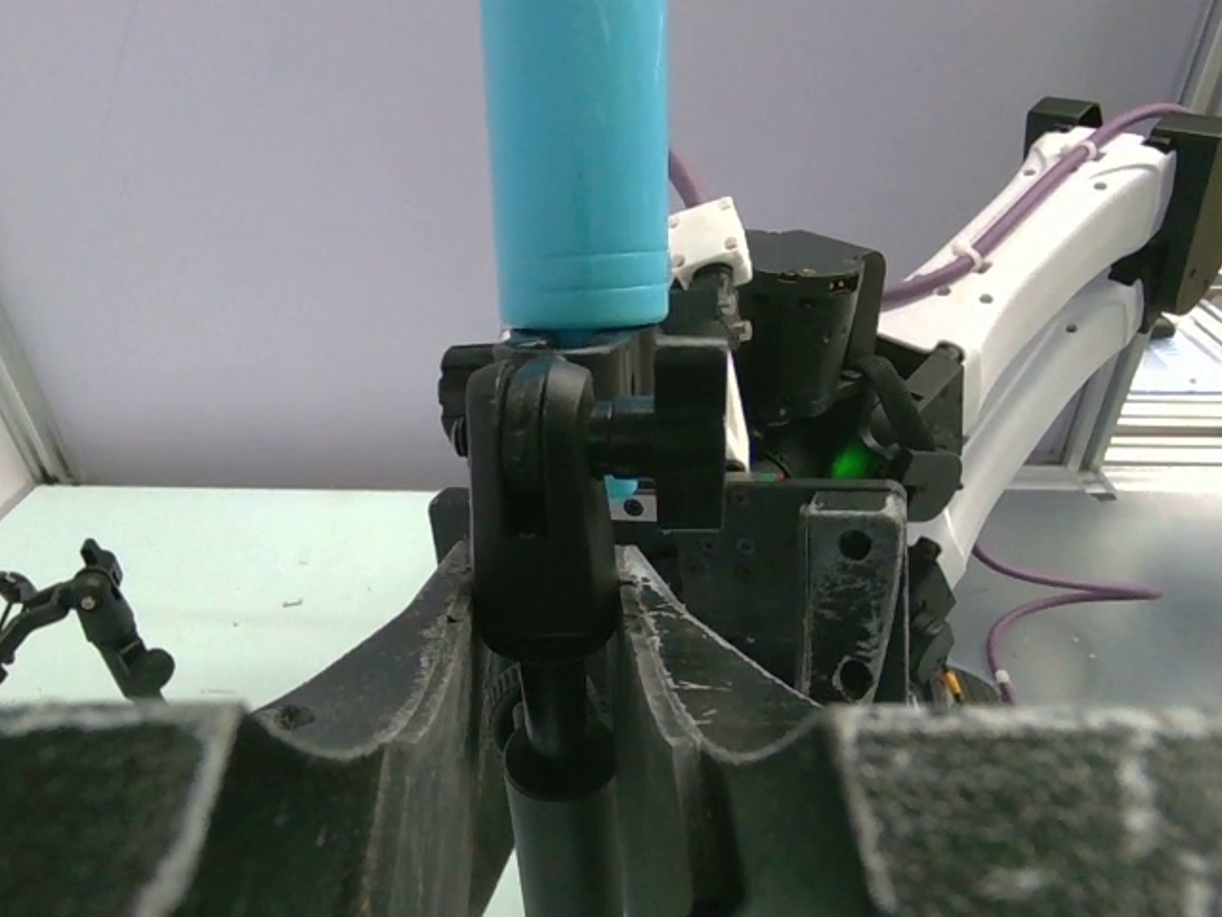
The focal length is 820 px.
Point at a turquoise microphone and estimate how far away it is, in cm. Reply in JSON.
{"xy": [577, 163], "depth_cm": 12.9}
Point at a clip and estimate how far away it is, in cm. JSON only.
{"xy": [548, 478], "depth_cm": 10.5}
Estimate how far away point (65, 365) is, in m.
0.817
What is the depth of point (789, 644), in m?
0.231
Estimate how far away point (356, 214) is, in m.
0.701
